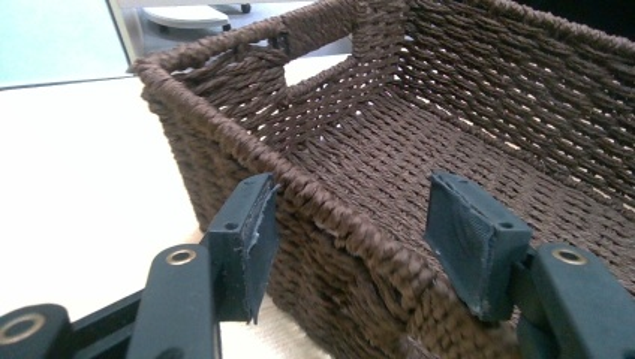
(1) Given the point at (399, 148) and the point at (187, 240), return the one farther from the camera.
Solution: the point at (399, 148)
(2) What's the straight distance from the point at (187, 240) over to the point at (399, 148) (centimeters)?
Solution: 19.1cm
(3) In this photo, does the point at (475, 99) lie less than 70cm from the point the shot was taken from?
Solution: yes
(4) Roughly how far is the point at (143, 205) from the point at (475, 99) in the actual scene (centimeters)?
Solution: 30.7cm
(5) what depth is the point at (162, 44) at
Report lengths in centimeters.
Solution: 161.9cm
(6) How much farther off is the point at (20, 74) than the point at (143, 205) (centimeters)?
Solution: 95.2cm
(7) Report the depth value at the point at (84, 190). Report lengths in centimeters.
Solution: 24.2cm
